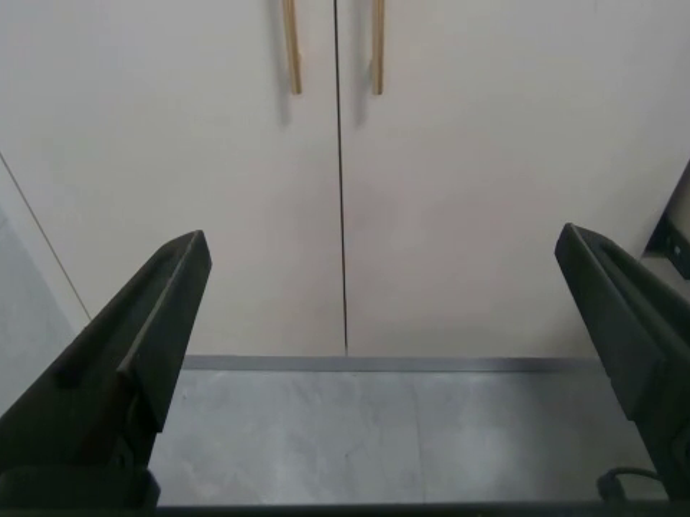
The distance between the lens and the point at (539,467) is 75 cm.
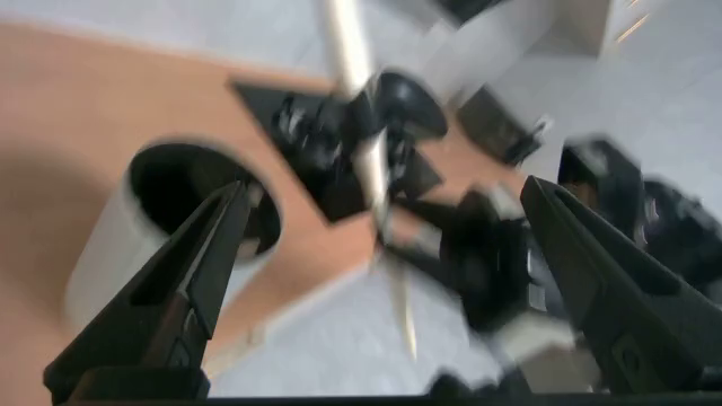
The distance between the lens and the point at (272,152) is 75 cm.
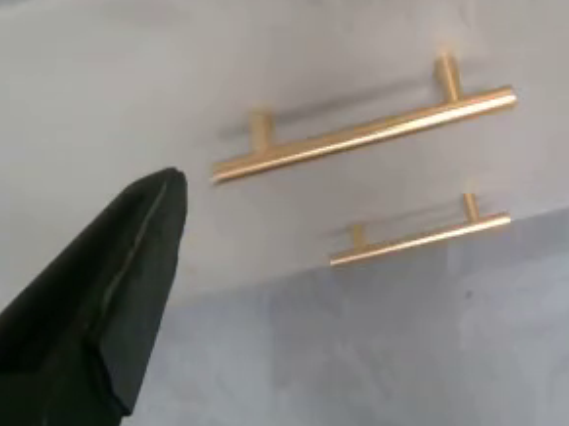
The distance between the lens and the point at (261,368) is 78 cm.
